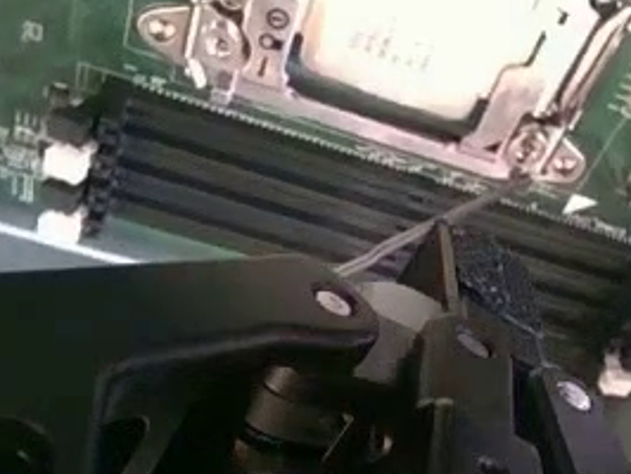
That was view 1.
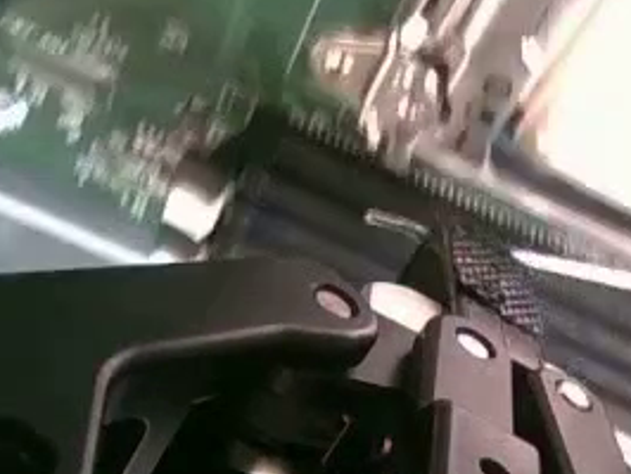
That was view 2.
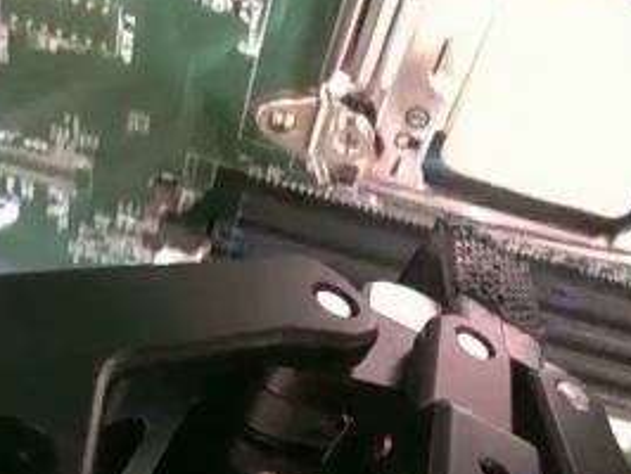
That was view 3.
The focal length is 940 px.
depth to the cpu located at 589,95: 151 millimetres
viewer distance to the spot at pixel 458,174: 172 millimetres
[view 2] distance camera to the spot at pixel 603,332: 183 millimetres
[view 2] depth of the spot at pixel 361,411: 111 millimetres
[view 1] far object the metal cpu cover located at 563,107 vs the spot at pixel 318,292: The metal cpu cover located at 563,107
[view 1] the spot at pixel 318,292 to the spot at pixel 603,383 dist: 149 millimetres
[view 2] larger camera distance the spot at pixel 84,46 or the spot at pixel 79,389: The spot at pixel 84,46
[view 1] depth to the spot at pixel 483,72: 193 millimetres
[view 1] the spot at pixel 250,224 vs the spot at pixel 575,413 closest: The spot at pixel 575,413
